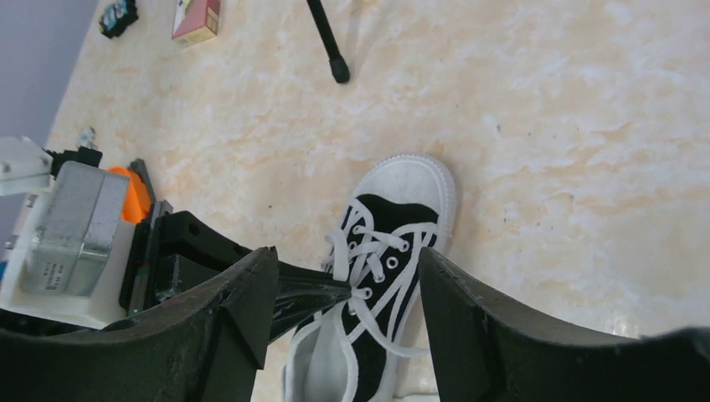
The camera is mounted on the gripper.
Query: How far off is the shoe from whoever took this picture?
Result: 248 mm
